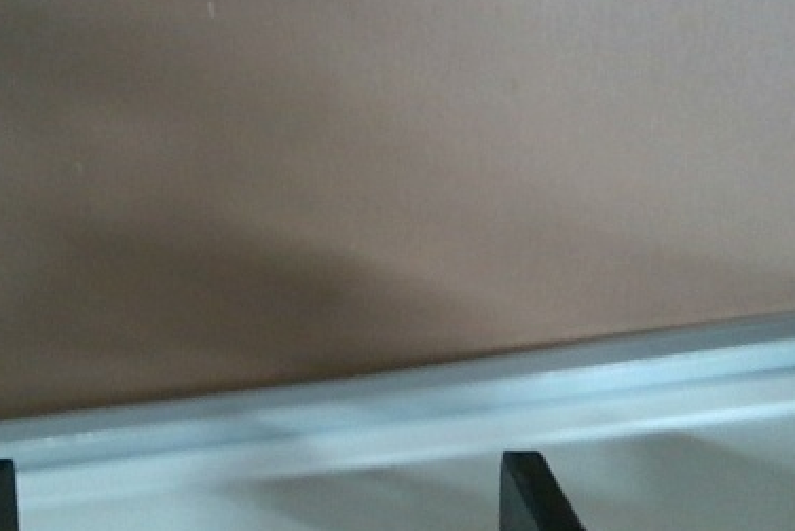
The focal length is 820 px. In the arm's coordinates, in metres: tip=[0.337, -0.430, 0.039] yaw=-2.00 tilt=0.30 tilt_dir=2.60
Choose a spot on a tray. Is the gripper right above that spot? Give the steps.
Tray: pixel (248, 481)
Spot straight below the gripper: (273, 397)
Error right in the picture ≈ -0.006 m
Error up in the picture ≈ -0.016 m
Picture right, in the arm's axes = (cos(yaw), sin(yaw)) = (cos(-2.00), sin(-2.00)) = (-0.416, -0.909)
Picture up, in the arm's axes = (-sin(yaw), cos(yaw)) = (0.909, -0.416)
Move = error right × picture right + error up × picture up = -0.006 × (-0.416, -0.909) + (-0.016) × (0.909, -0.416) = (-0.012, 0.012) m
Goal = tip + move = (0.337, -0.430) + (-0.012, 0.012) = (0.325, -0.418) m
Distance to move = √((-0.012)² + 0.012²) = 0.017 m
Lined up (within 0.02 m)? 0.017 < 0.02, so yes
